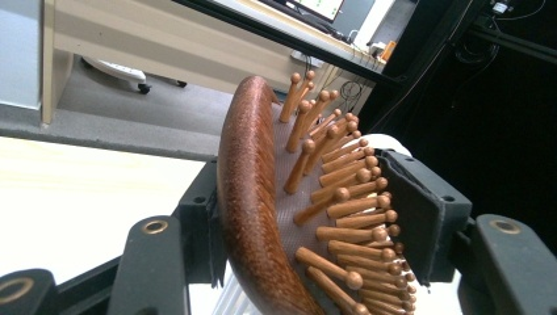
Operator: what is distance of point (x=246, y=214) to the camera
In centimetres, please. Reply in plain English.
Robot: Along the camera's viewing axis, point (x=246, y=214) is 6.1 cm out.
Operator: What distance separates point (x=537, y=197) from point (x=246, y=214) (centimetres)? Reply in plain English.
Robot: Taking depth into account, point (x=537, y=197) and point (x=246, y=214) are 133.7 cm apart.
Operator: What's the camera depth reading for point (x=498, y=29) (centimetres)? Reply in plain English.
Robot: Point (x=498, y=29) lies at roughly 112.9 cm from the camera.
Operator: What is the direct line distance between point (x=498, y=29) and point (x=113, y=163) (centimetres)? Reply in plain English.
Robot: Point (x=113, y=163) lies at a distance from point (x=498, y=29) of about 143.6 cm.
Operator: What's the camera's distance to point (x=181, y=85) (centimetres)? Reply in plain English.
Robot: Point (x=181, y=85) has a depth from the camera of 193.5 cm.
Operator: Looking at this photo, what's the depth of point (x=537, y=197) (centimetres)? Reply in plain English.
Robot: Relative to the camera, point (x=537, y=197) sits at a depth of 101.1 cm.
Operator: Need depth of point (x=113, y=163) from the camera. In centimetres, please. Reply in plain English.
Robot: Looking through the camera, point (x=113, y=163) is about 30.0 cm away.
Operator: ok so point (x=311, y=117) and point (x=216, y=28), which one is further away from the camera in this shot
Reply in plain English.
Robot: Given point (x=311, y=117) and point (x=216, y=28), the farther one from the lens is point (x=216, y=28).
